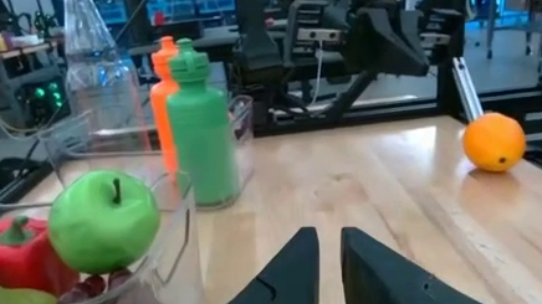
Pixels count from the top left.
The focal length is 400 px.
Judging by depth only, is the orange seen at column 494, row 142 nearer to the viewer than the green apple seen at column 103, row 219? no
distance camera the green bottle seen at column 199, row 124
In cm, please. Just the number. 48.3
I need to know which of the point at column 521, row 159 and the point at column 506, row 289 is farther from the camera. point at column 521, row 159
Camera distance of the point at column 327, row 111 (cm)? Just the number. 79.1
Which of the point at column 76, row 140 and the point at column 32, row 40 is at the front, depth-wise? point at column 76, row 140
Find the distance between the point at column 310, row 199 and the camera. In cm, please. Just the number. 51.8
